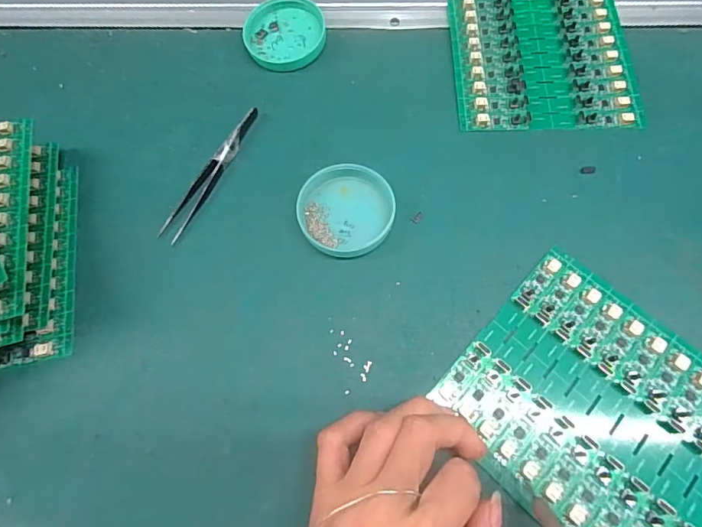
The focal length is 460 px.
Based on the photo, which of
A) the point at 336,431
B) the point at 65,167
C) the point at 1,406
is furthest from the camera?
the point at 65,167

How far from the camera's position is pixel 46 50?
14.82 inches

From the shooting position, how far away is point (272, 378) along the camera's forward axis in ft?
0.95

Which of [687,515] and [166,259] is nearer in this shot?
[687,515]

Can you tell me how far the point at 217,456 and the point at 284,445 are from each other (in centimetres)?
3.9

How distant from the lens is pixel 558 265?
0.30m

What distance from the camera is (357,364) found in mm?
288

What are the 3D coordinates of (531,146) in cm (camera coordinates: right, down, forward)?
(13.1, -8.7, 33.2)

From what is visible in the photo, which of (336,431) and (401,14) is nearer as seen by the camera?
(336,431)

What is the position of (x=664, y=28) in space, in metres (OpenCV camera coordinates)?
(0.256, -0.193, 0.362)

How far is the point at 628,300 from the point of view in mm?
295

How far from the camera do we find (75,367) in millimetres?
294

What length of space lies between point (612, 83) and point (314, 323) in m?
0.28

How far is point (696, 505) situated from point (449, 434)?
13.3cm

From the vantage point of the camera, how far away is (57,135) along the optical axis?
346 mm

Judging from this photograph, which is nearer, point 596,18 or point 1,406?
point 1,406

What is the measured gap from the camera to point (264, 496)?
0.27 m

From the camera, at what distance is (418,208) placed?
31.9cm

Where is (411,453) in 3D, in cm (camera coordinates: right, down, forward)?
(2.9, 8.9, 23.3)

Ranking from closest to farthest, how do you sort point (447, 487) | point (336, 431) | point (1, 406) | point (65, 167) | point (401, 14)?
point (447, 487)
point (336, 431)
point (1, 406)
point (65, 167)
point (401, 14)

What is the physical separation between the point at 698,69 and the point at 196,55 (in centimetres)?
40.2

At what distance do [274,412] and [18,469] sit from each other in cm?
14.9

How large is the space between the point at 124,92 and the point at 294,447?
11.85 inches
